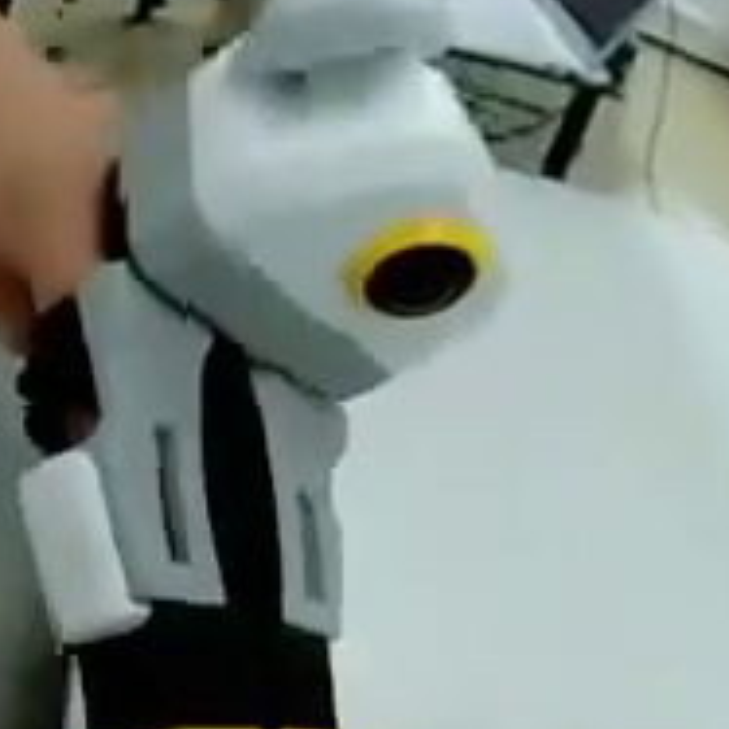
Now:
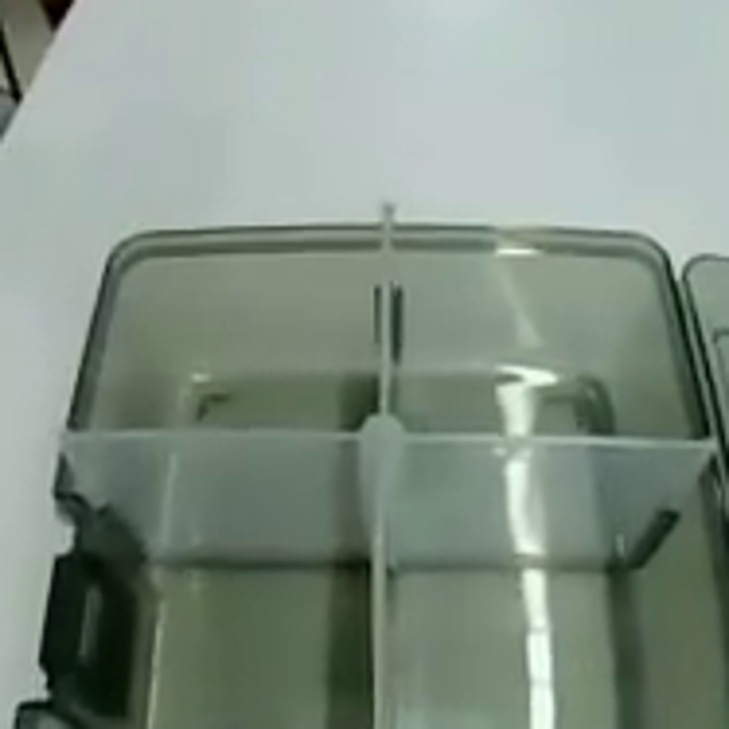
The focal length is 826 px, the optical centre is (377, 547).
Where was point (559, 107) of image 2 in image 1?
[469, 599]
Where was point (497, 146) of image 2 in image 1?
[431, 633]
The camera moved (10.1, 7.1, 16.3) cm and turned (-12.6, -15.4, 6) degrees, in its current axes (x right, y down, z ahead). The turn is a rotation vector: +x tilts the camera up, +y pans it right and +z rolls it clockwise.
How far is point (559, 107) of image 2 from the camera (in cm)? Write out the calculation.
In image 1: (469, 599)
Lens distortion: too large to triangulate
Depth ≈ 24.6 cm
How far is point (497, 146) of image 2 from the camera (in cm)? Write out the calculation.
In image 1: (431, 633)
Lens distortion: too large to triangulate
Depth ≈ 23.7 cm
